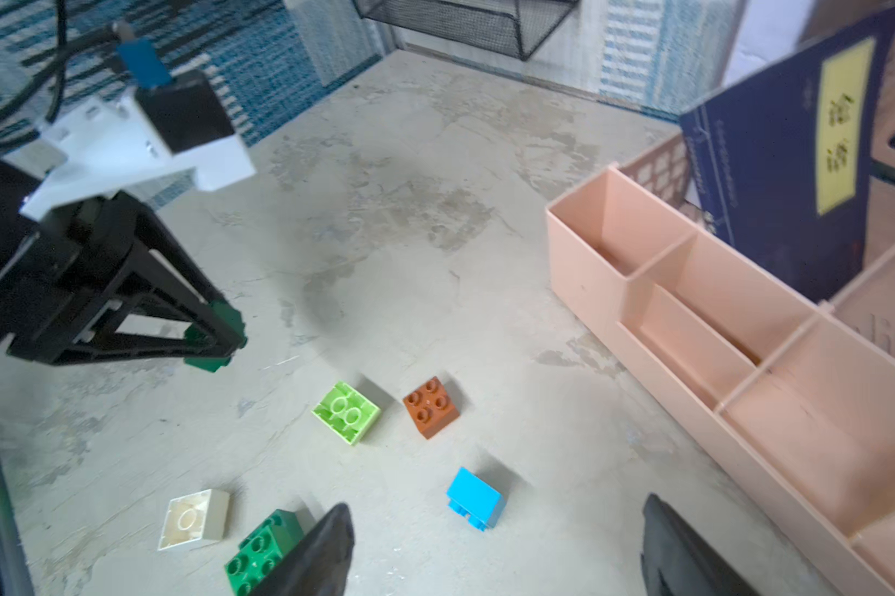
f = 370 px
The Euclidean distance from the gripper fingertips to the dark green lego brick located at column 276, row 536 is 21.3 centimetres.
